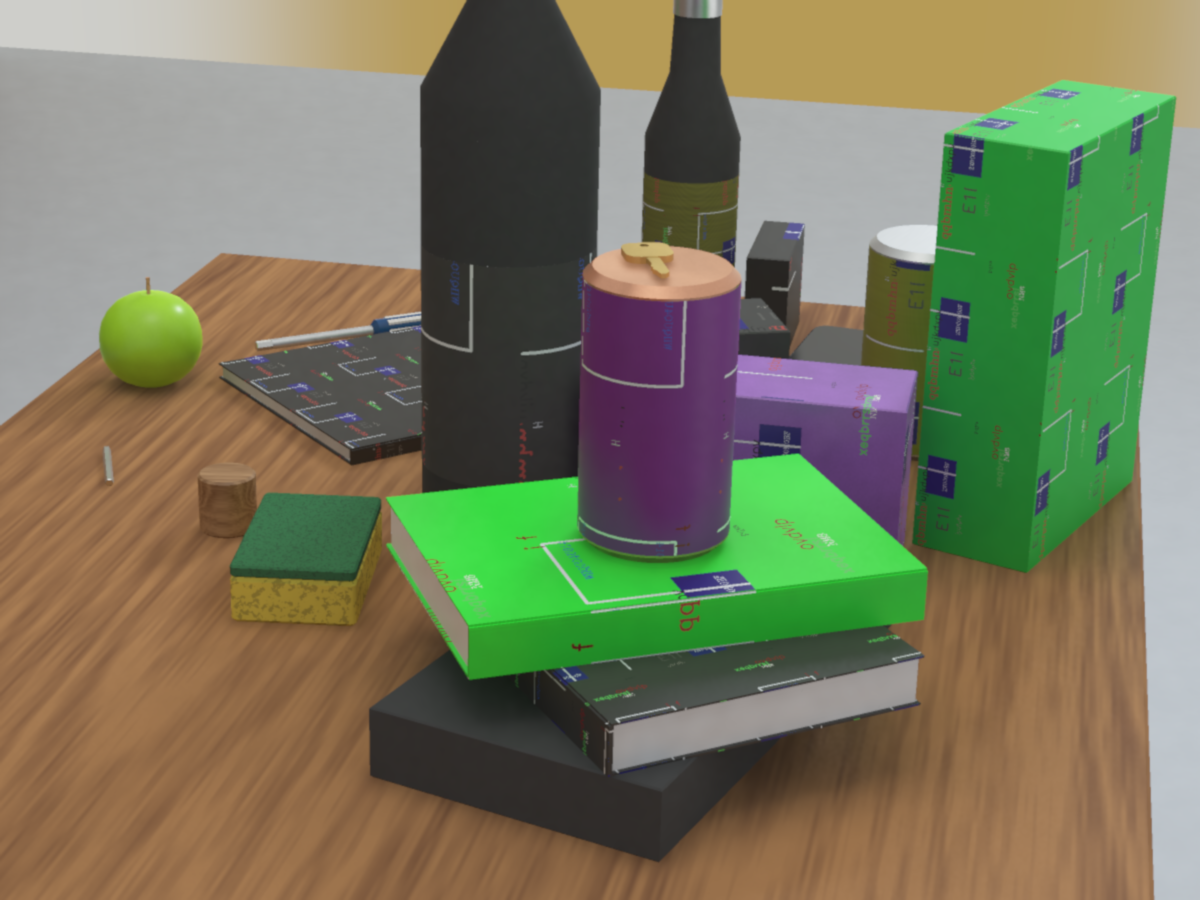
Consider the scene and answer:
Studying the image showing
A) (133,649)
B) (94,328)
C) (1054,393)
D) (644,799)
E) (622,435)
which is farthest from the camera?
(94,328)

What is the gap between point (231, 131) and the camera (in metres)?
5.402

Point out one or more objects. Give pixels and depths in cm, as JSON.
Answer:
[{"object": "book", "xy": [605, 607], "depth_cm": 93.6}]

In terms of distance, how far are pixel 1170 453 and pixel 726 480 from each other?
2.750 m

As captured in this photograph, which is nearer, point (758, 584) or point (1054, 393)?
point (758, 584)

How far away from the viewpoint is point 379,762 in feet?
3.142

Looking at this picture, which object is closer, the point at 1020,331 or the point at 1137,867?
the point at 1137,867

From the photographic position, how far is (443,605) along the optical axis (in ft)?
3.157

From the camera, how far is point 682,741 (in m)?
0.915

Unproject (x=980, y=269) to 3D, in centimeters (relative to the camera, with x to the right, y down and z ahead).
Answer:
(18.6, -8.8, 113.4)

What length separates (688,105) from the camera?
1.415 metres

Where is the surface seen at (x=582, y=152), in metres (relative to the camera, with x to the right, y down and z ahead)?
(-0.008, -0.143, 1.110)

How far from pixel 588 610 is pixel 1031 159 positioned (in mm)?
338

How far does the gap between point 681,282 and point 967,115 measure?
16.188 feet

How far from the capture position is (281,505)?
45.46 inches

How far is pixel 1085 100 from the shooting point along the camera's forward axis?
1.195 metres

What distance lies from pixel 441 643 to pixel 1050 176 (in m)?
0.363

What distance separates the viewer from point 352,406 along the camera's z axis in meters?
1.345
